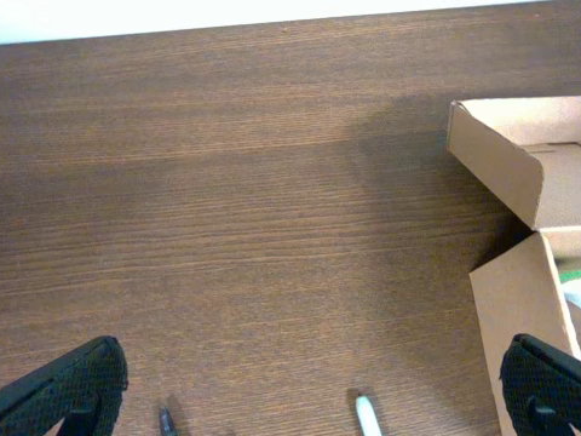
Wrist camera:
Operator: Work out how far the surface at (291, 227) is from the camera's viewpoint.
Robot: Around 32.0 cm.
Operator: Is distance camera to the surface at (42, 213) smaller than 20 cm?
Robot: No.
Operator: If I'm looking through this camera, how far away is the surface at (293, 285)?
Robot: Around 30.2 cm.
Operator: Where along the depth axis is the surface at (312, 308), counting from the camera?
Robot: Around 29.5 cm.
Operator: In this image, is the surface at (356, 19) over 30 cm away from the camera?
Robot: Yes.
